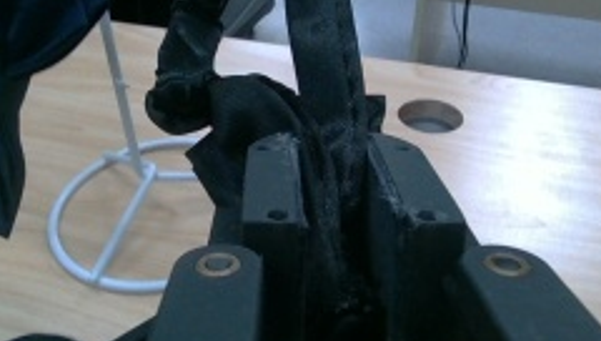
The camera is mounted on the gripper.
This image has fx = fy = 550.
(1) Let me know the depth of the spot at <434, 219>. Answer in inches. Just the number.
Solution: 3.0
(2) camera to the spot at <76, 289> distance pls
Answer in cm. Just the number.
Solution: 28.7
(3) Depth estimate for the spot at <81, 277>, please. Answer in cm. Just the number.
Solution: 28.9
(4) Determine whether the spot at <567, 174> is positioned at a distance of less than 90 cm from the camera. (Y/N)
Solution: Y
